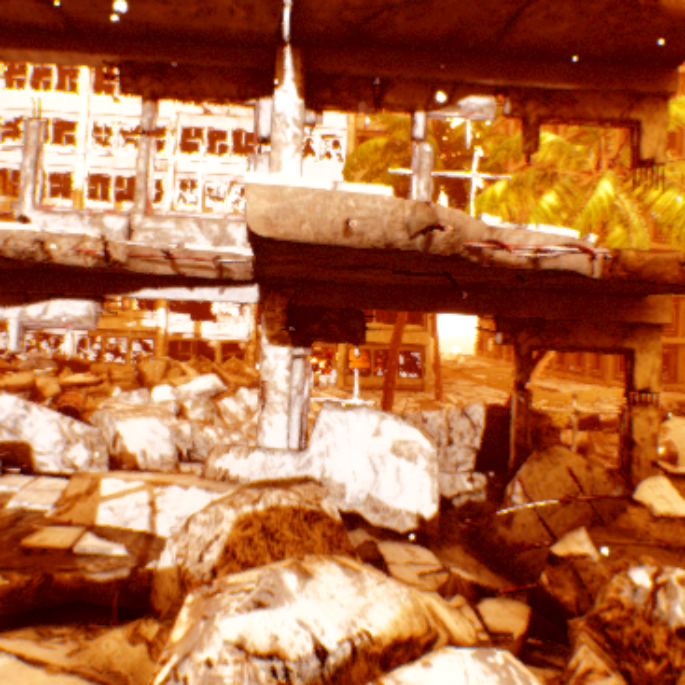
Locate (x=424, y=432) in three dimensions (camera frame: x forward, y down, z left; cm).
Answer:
(733, 103, -94)

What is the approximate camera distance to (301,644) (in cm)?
250

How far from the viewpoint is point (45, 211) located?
23.3ft

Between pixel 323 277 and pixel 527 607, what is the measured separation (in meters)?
3.49

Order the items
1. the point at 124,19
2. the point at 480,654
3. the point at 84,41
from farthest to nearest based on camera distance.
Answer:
the point at 84,41 > the point at 124,19 > the point at 480,654

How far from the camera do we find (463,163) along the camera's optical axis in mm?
21321

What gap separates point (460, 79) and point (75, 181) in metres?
29.6

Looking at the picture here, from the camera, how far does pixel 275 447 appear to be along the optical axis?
739 centimetres

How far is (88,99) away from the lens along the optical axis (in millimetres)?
31232

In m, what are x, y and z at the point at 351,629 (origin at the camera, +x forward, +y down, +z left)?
(2.71, 1.23, -0.02)

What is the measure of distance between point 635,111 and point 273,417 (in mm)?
6181

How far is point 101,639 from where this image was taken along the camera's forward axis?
12.5ft

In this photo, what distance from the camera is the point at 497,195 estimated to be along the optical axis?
532 inches

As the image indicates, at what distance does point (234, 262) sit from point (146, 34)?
3.11 meters

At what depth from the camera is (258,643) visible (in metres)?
2.35

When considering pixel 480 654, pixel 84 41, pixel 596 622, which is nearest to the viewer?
pixel 480 654

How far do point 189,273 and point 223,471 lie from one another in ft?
8.26

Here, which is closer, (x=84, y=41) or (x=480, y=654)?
(x=480, y=654)

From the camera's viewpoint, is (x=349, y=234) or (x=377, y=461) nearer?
(x=349, y=234)

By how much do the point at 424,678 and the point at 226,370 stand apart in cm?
2007

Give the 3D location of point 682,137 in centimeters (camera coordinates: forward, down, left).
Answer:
(4187, -1414, -2286)

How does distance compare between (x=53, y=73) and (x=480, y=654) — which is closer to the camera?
(x=480, y=654)

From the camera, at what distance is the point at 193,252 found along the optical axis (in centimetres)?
674
